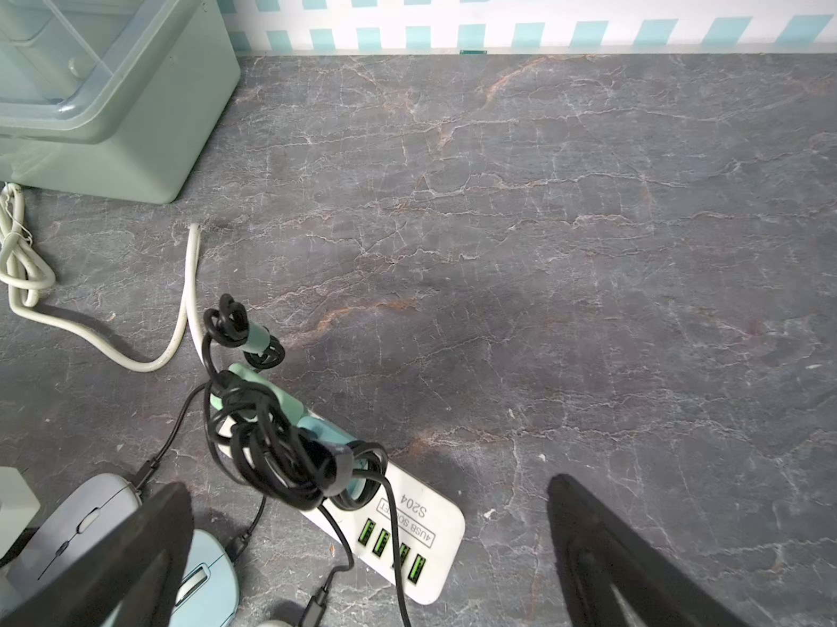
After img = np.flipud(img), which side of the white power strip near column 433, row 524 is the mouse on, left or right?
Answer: left
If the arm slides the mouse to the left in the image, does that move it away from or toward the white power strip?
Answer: away from
